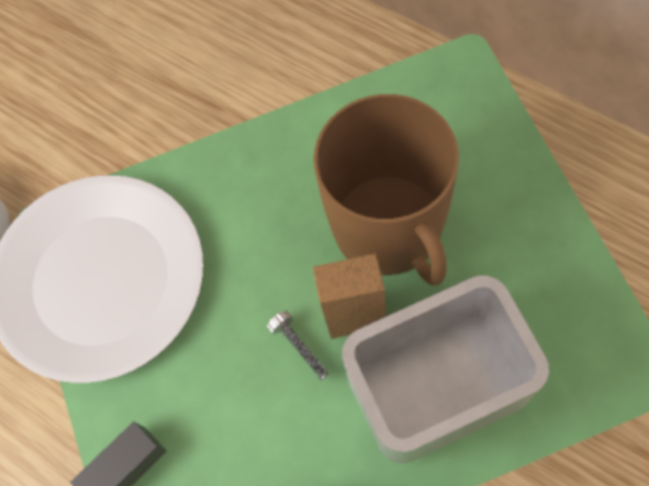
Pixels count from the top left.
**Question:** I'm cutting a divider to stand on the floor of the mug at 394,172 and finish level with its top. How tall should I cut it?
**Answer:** 0.104 metres.

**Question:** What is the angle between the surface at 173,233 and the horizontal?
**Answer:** 24°.

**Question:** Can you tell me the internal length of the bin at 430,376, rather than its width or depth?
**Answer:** 0.098 metres.

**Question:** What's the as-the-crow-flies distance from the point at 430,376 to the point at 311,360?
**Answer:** 0.084 metres.

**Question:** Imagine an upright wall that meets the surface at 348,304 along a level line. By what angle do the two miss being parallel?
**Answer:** 1°.

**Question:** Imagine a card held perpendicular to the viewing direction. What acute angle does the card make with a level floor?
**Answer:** 23°.

